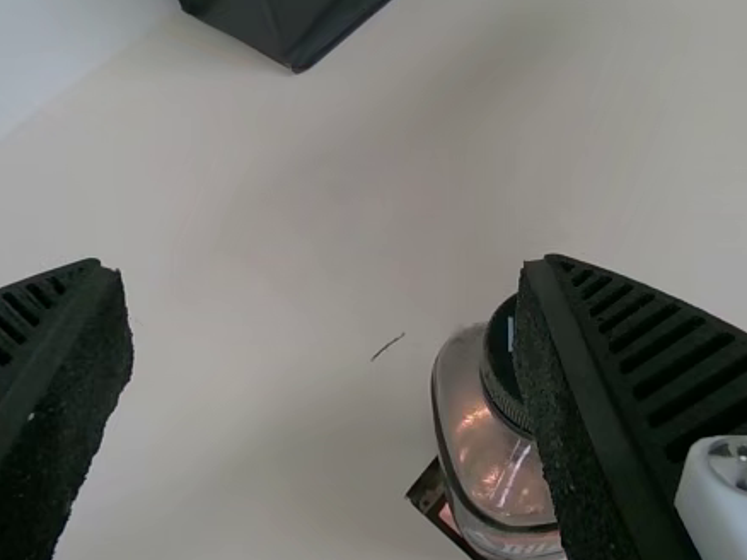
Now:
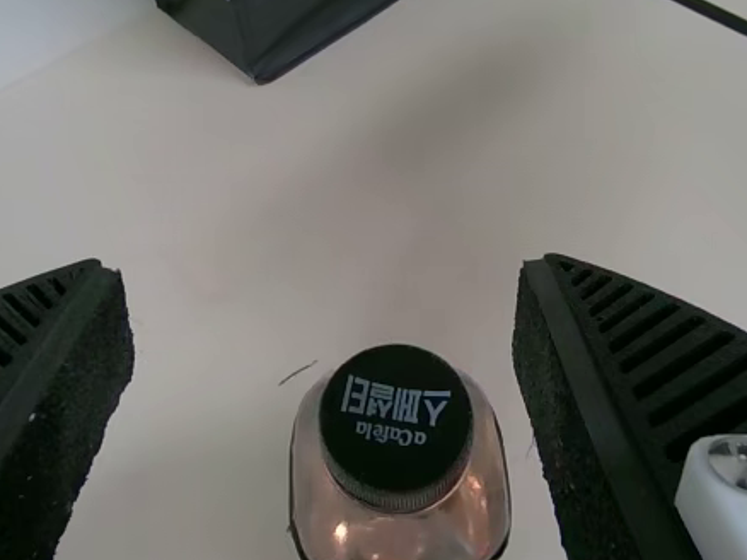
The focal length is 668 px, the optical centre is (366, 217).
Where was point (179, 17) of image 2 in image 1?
[206, 17]
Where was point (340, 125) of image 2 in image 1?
[383, 103]
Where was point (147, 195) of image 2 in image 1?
[203, 194]
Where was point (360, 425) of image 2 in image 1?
hidden
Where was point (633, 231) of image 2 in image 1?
[693, 172]
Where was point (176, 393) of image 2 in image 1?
[268, 382]
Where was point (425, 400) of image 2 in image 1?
hidden
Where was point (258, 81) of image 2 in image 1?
[294, 69]
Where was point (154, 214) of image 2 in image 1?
[214, 211]
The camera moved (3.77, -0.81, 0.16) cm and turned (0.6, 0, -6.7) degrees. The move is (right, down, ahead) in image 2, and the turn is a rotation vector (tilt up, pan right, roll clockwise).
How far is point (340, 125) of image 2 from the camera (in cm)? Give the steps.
Same point in image 1: (383, 103)
Lens distortion: small
With the camera's turn undone = (383, 103) rotated by (-0.6, 0, 6.7) degrees = (396, 113)
Disparity in x = 396 - 340 = 56 px
Pixels from centre = 396 - 366 = 30 px
Depth = (focal length · move right - pixels from centre · move ahead) / disparity = (668 · 3.77 - 30 · 0.16) / 56 = (2518.36 - 4.8) / 56 = 2513.56 / 56 = 44.9 cm
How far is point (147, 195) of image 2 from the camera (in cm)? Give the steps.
Same point in image 1: (203, 194)
Lens distortion: small
With the camera's turn undone = (203, 194) rotated by (-0.6, 0, 6.7) degrees = (206, 182)
Disparity in x = 206 - 147 = 59 px
Pixels from centre = 206 - 366 = -160 px
Depth = (focal length · move right - pixels from centre · move ahead) / disparity = (668 · 3.77 - (-160) · 0.16) / 59 = (2518.36 - (-25.6)) / 59 = 2543.96 / 59 = 43.1 cm
